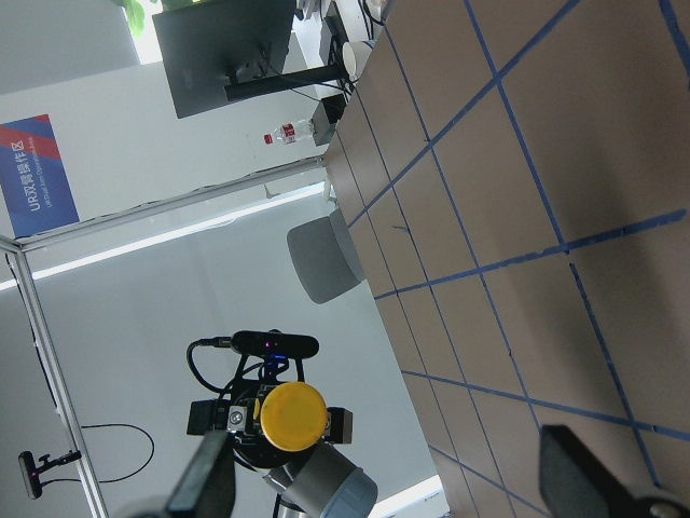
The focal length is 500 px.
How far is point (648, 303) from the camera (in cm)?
54.7
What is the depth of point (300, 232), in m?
2.41
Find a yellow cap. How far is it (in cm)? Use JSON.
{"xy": [293, 409], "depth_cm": 29.5}
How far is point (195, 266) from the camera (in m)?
2.54
